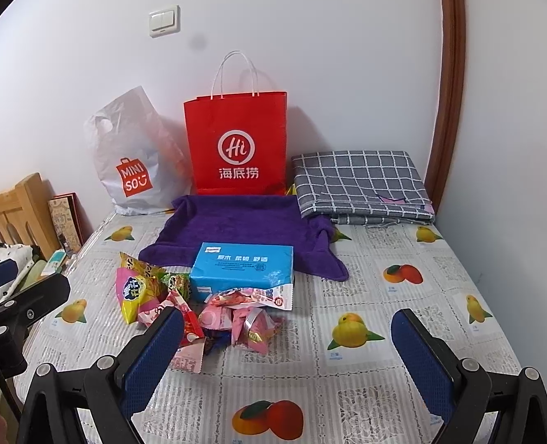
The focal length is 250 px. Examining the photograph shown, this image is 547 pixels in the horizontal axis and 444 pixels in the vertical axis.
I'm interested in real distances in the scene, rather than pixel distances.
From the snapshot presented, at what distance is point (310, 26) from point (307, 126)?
289 mm

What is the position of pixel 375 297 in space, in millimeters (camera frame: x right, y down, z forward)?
(169, 124, 384)

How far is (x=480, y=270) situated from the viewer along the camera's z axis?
0.499m

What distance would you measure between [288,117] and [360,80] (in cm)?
22.5

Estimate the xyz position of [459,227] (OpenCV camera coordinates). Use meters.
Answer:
(0.545, 0.007, 0.598)

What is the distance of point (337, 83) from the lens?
1.940 feet

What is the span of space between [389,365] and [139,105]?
0.682 m

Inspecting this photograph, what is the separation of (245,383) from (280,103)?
516mm

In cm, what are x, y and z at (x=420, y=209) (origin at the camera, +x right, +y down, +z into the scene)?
(35.9, -3.6, 54.8)

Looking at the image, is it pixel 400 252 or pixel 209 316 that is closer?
pixel 209 316

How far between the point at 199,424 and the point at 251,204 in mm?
483

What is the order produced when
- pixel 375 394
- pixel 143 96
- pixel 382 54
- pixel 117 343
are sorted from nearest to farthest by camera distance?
1. pixel 375 394
2. pixel 117 343
3. pixel 143 96
4. pixel 382 54

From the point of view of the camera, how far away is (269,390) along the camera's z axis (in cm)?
26.3

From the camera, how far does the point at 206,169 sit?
23.39 inches

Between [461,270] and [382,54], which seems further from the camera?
[382,54]

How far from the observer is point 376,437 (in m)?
0.195

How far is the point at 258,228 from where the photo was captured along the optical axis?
55.0 cm

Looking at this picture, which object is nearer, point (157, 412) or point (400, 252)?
point (157, 412)

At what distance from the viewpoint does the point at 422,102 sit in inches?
23.34

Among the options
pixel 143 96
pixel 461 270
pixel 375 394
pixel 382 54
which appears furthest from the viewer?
pixel 382 54

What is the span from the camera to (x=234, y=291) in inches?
13.44

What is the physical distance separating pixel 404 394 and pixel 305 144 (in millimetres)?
633

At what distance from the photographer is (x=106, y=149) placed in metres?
0.502
